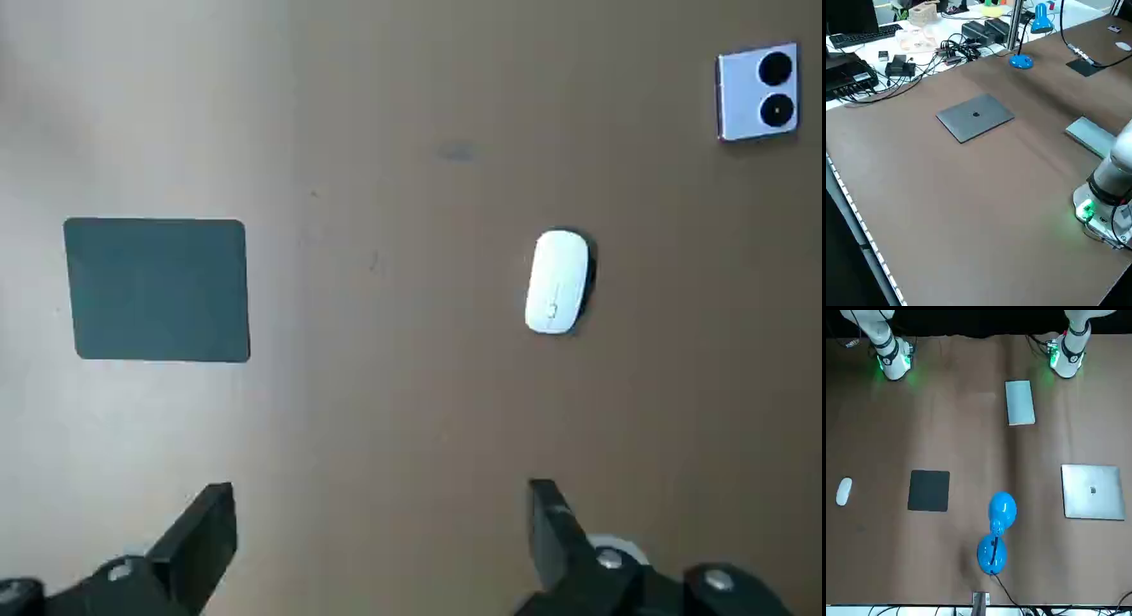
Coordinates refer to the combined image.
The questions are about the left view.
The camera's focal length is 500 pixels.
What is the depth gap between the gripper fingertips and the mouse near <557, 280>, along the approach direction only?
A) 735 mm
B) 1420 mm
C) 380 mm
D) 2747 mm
C)
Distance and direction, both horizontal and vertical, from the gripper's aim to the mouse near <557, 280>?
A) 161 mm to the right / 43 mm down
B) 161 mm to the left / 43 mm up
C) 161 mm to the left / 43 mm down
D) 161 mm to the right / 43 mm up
D)
